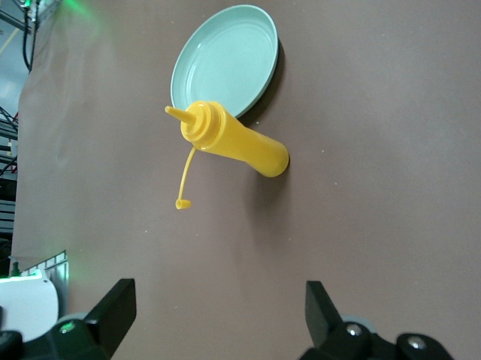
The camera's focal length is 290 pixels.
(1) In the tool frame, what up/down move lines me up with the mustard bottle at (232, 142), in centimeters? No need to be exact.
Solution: 8 centimeters up
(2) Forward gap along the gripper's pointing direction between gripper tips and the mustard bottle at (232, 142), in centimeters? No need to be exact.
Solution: 12 centimeters
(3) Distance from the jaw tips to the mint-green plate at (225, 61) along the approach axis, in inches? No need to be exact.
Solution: 13 inches
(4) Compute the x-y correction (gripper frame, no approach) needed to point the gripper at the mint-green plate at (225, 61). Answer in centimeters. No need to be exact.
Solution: 1 centimeter left / 21 centimeters up
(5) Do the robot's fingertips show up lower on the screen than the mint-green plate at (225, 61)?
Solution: yes
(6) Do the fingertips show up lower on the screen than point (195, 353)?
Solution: no
